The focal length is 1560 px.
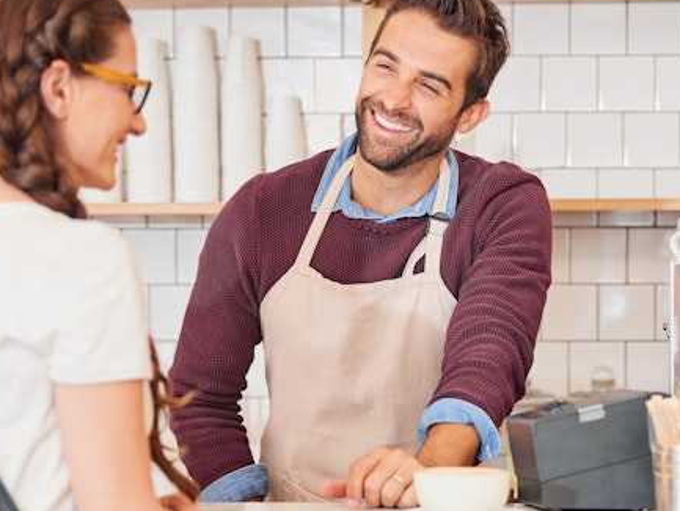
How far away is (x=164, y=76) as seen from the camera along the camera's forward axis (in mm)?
3812

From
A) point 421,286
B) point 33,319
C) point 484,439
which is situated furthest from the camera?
point 421,286

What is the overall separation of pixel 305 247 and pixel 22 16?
1.12 m

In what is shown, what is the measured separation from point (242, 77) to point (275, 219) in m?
1.30

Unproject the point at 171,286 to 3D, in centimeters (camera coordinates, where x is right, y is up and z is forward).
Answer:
(-43, -8, 401)

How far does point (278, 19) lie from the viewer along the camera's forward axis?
3940mm

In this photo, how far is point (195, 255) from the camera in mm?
4009

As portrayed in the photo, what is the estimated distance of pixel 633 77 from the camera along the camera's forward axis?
390 cm

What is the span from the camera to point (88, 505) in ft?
4.60

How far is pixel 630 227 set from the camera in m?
3.92

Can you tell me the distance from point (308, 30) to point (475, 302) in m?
1.80

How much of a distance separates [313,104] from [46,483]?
2.59m

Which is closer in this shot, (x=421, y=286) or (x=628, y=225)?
(x=421, y=286)

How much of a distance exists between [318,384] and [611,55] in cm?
173

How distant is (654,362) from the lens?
3.92 m

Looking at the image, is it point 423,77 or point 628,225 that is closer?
point 423,77

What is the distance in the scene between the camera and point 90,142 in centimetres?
147

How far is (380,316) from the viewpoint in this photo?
97.5 inches

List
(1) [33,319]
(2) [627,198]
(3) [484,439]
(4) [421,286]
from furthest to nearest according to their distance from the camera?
(2) [627,198] → (4) [421,286] → (3) [484,439] → (1) [33,319]

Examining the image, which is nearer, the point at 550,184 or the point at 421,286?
the point at 421,286

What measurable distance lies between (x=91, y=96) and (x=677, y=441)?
2.60ft

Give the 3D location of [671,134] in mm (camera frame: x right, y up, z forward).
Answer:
(828, 302, 3899)

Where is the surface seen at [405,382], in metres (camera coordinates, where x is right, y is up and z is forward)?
(0.10, -0.20, 2.48)
